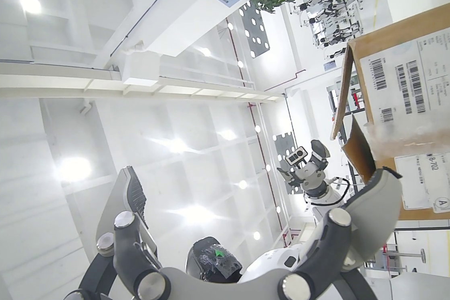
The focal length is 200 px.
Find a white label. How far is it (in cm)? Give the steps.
Pixel: (428, 72)
Opposite edges: (409, 41), (429, 110)
Apparent size = √((429 − 409)² + (110 − 41)²) = 72 px
Real size ≈ 7.5 cm
Distance from the camera = focal length × real size / apparent size = 200 × 7.5 / 72 = 20.8 cm
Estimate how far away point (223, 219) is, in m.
5.351
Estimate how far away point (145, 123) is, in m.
4.594
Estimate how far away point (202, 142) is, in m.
5.419
